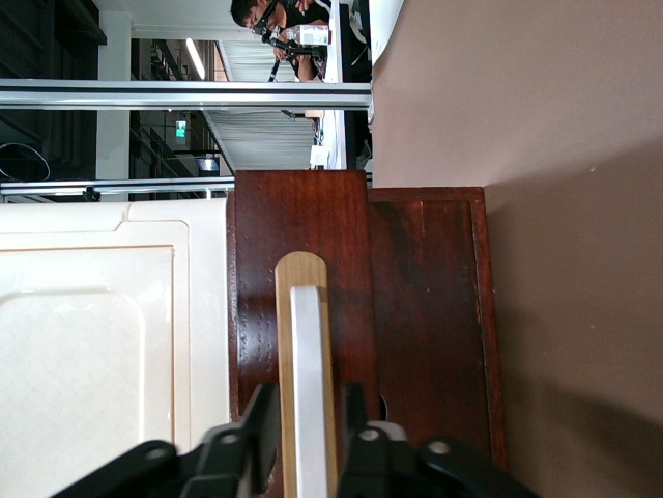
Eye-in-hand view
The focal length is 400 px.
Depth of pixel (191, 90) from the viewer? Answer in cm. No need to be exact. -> Roughly 78 cm.
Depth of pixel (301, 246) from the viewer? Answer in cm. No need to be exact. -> Roughly 24 cm.
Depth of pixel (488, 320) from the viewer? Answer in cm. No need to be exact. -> Roughly 32 cm.
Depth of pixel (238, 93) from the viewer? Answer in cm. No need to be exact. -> Roughly 79 cm.
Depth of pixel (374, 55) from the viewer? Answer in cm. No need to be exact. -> Roughly 72 cm.
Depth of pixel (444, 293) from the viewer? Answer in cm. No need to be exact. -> Roughly 31 cm.
